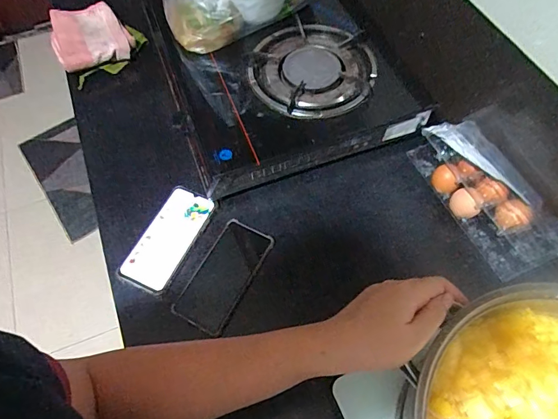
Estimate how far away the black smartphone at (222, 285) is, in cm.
57.7
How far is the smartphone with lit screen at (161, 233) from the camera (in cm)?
60.9
